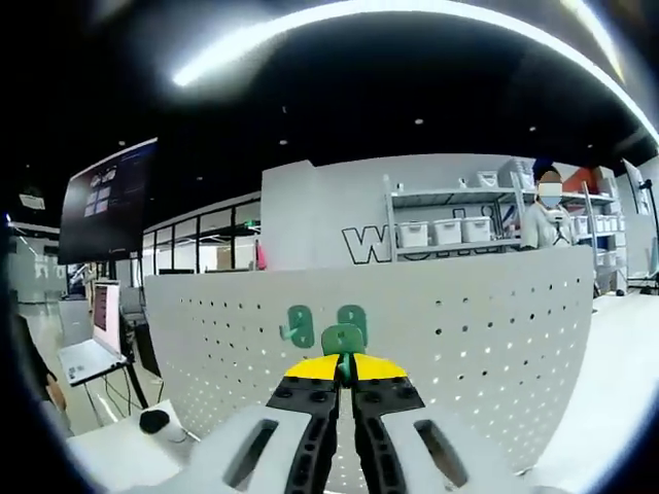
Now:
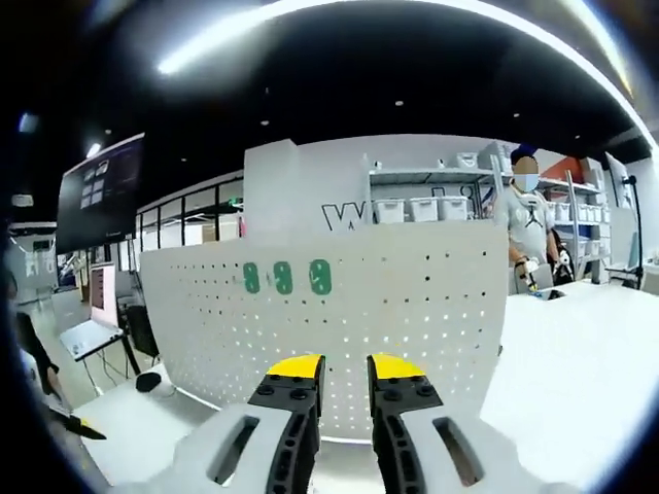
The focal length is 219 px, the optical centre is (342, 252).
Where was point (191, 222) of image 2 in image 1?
[205, 243]
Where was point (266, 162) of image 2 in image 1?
[283, 183]
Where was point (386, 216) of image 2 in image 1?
[410, 240]
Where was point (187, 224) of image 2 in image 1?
[202, 245]
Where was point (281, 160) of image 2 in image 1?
[299, 181]
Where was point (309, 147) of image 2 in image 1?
[328, 169]
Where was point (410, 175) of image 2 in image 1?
[432, 196]
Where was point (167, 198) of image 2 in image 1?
[181, 217]
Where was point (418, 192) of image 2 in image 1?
[440, 214]
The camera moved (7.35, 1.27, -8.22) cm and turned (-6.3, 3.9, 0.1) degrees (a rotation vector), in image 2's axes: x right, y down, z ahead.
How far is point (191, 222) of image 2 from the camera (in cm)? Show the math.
Match in image 1: (205, 243)
Lens distortion: too large to triangulate
Depth ≈ 384.5 cm
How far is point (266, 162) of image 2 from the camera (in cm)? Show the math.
Match in image 1: (283, 183)
Lens distortion: too large to triangulate
Depth ≈ 276.3 cm
